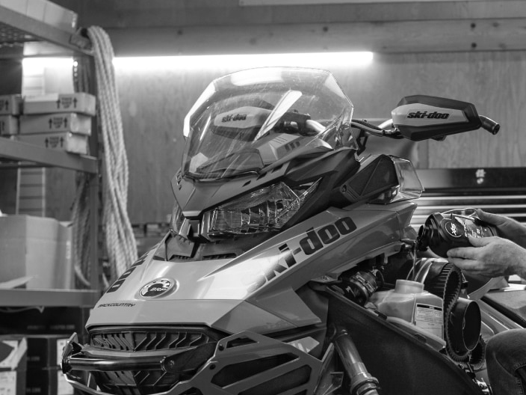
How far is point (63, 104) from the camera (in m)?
5.770
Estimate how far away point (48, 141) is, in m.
5.789
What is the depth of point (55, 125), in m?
5.785
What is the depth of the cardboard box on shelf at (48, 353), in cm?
553.5
